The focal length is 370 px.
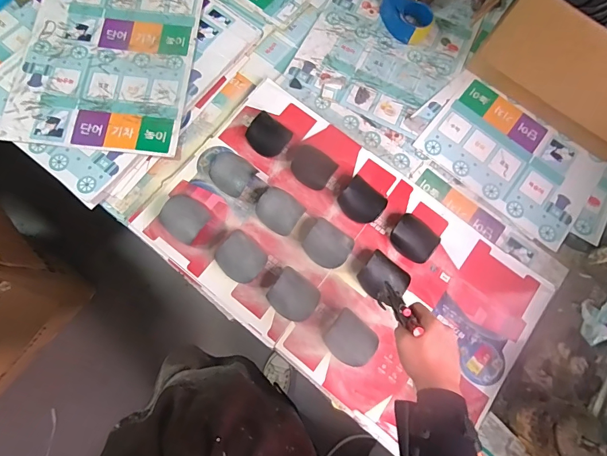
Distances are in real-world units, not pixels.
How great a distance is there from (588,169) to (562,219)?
0.547ft

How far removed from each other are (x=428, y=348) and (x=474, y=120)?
0.661 m

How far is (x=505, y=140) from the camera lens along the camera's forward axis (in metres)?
0.946

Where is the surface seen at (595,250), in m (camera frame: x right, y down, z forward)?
(0.663, 0.047, 0.900)

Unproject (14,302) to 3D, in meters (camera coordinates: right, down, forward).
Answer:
(-0.737, 0.189, 0.919)

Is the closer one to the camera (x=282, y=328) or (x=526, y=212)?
(x=282, y=328)

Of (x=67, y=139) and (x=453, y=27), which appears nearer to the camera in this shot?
(x=67, y=139)

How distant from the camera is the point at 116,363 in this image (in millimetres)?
1554

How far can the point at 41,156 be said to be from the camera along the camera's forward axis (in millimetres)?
779

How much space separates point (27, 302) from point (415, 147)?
42.01 inches

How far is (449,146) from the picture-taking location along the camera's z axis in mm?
920

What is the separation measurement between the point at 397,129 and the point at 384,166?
0.365 ft

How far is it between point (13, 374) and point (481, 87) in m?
1.712

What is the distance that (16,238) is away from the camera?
1066 mm

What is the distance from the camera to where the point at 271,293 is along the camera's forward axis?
0.735 metres

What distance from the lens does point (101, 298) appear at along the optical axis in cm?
149.8

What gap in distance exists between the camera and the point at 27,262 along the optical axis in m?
1.074

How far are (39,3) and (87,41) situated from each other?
0.174 m

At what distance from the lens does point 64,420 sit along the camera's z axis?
1.480m

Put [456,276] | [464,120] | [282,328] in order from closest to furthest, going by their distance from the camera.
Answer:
[282,328] → [456,276] → [464,120]

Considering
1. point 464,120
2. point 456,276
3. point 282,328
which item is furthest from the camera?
point 464,120

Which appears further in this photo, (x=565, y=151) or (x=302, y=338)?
(x=565, y=151)

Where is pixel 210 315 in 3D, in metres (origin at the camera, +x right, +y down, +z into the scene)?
(-0.407, 0.375, 1.619)
